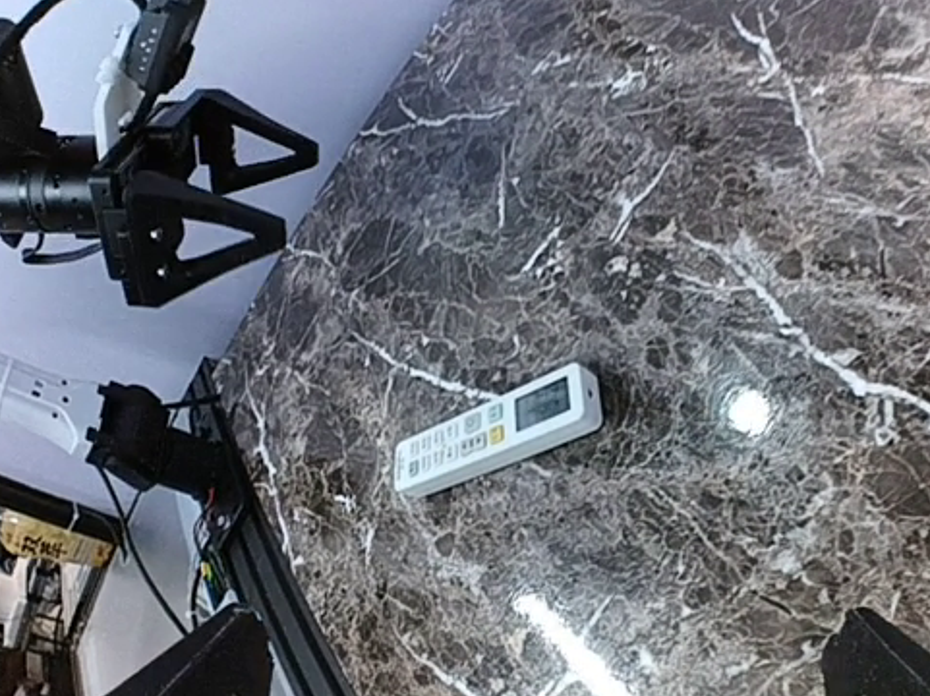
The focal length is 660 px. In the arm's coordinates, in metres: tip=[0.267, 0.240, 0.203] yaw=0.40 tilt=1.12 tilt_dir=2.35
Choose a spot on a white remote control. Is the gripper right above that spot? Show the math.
White remote control: at (552, 412)
Spot straight below the gripper: (844, 648)
Error right in the image ≈ -0.133 m
Error up in the image ≈ 0.137 m
Image right, in the arm's axes = (cos(yaw), sin(yaw)) = (cos(0.40), sin(0.40)) = (0.921, 0.389)
Image up, in the arm's axes = (-sin(yaw), cos(yaw)) = (-0.389, 0.921)
Move = error right × image right + error up × image up = -0.133 × (0.921, 0.389) + 0.137 × (-0.389, 0.921) = (-0.176, 0.074) m
New position = tip + move = (0.267, 0.240) + (-0.176, 0.074) = (0.091, 0.314) m
Distance to move = √((-0.176)² + 0.074²) = 0.191 m
Lined up (within 0.02 m)? 0.191 ≥ 0.02, so no
